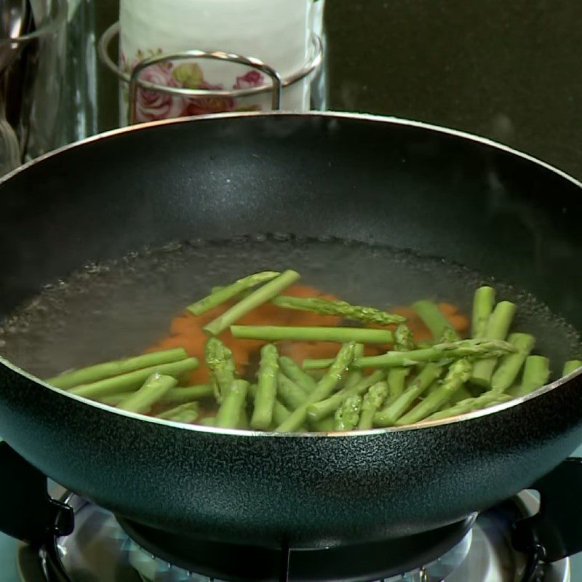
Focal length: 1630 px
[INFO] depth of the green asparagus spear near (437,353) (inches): 25.9
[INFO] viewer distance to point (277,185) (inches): 29.3
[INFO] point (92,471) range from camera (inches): 22.2
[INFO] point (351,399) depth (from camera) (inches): 24.6
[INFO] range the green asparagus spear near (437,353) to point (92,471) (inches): 6.4
